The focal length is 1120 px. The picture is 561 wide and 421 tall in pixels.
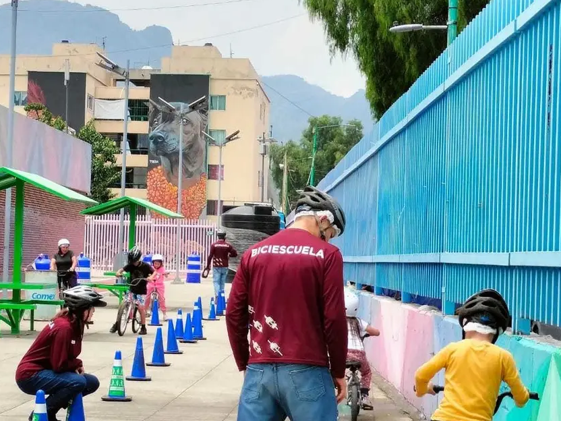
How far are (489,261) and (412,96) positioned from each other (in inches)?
176

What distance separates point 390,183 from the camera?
566 inches

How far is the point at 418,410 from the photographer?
11693 millimetres

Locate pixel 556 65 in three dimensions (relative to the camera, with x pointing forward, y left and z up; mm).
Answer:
(7009, -1702, 891)

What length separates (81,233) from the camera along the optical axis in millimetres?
46135

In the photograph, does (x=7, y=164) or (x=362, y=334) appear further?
(x=7, y=164)

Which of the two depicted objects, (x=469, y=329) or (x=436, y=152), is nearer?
(x=469, y=329)

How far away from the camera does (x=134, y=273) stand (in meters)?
20.5

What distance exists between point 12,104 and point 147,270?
7818 mm

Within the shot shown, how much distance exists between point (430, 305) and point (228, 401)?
2.44 metres

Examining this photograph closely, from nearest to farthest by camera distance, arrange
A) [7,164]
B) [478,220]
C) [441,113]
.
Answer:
[478,220] → [441,113] → [7,164]

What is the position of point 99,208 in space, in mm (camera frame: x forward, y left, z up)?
(26971, 4396, 43)

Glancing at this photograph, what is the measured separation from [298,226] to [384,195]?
29.4ft

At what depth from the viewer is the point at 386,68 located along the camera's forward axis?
34947 mm

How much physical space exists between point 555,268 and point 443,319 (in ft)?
10.5

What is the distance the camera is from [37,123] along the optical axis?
124 ft

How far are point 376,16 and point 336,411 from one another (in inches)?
1139

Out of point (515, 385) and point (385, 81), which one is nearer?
point (515, 385)

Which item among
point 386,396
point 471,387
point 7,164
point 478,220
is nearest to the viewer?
point 471,387

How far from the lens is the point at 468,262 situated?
916cm

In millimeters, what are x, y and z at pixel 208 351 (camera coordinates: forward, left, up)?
(17946, 1159, -2282)

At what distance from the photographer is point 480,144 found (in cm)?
912

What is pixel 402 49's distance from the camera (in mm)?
32871
